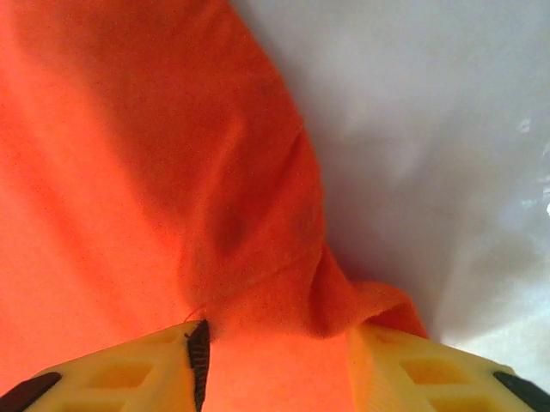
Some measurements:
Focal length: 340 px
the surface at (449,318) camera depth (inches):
3
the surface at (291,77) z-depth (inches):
3
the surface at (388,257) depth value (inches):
3
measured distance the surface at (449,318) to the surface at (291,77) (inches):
3
